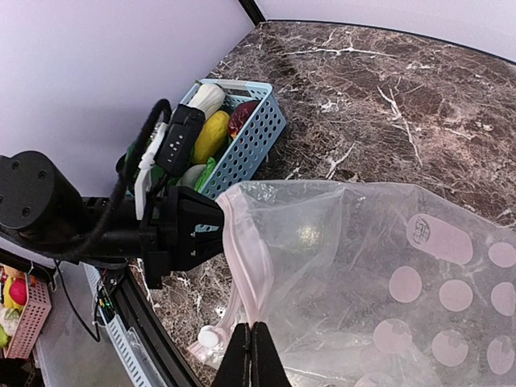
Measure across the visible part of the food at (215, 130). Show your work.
Physical size: about 10.7 cm
Edge pixels: (199, 164), (224, 112)
Apparent size = sqrt((224 - 199)^2 + (164 - 112)^2) = 58 px
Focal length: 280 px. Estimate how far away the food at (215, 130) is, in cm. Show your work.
Distance from the camera = focal length * physical size / apparent size = 280 * 10.7 / 58 = 51.7 cm
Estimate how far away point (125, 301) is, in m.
0.468
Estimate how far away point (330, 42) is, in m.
0.517
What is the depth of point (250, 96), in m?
0.469
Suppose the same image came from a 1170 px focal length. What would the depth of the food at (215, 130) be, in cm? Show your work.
Distance from the camera = focal length * physical size / apparent size = 1170 * 10.7 / 58 = 215.8 cm
